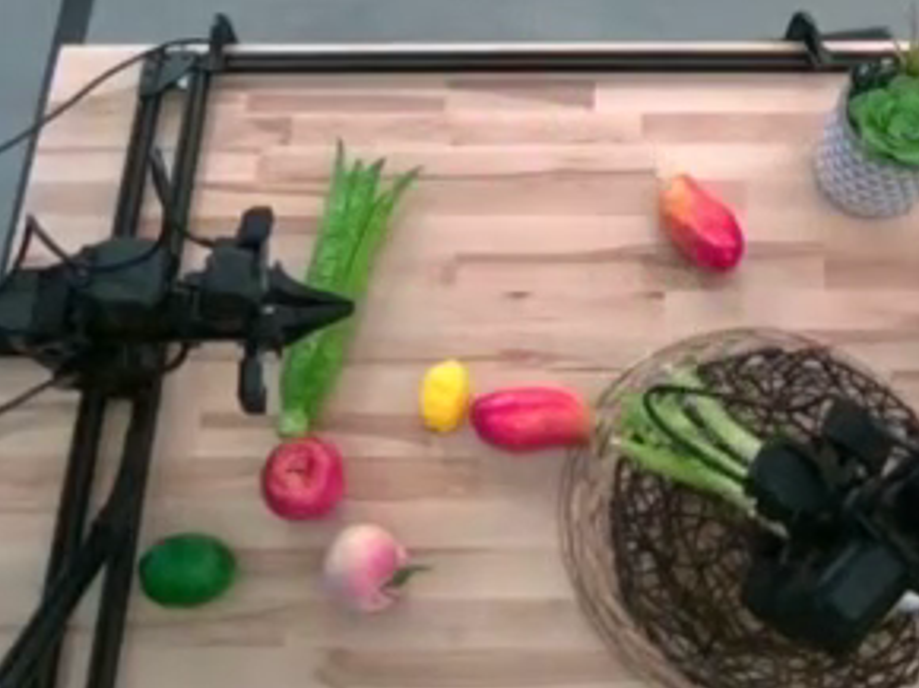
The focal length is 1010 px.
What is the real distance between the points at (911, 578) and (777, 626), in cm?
12.7
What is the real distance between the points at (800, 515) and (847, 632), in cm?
9.7
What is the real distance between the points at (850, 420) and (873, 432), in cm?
2.5
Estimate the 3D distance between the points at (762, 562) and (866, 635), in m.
0.124
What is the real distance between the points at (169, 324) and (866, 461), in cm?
59.7
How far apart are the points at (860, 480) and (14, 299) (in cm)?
70.4
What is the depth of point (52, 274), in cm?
87.2
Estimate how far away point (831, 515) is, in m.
0.732
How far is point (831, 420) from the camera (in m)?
0.812
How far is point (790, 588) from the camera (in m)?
0.743
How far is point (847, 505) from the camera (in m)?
0.729
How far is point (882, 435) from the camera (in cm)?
82.0
